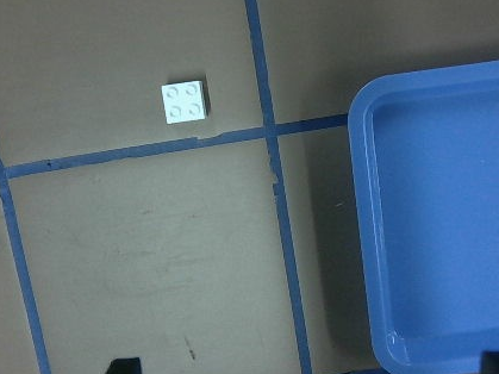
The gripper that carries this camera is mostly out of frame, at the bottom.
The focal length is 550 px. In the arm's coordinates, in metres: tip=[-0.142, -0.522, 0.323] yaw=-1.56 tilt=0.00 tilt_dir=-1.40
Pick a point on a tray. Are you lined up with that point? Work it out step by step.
Tray: pixel (497, 169)
Where the gripper would land: (279, 191)
Error right in the picture ~ 0.191 m
Error up in the picture ~ 0.016 m
Picture right, in the arm's axes = (cos(yaw), sin(yaw)) = (cos(-1.56), sin(-1.56)) = (0.011, -1.000)
Picture up, in the arm's axes = (-sin(yaw), cos(yaw)) = (1.000, 0.011)
Move = error right * picture right + error up * picture up = 0.191 * (0.011, -1.000) + 0.016 * (1.000, 0.011) = (0.018, -0.191) m
New position = tip + move = (-0.142, -0.522) + (0.018, -0.191) = (-0.124, -0.713) m
Length of the move = sqrt(0.018**2 + (-0.191)**2) = 0.192 m
Lined up (within 0.02 m)? 0.192 >= 0.02, so no
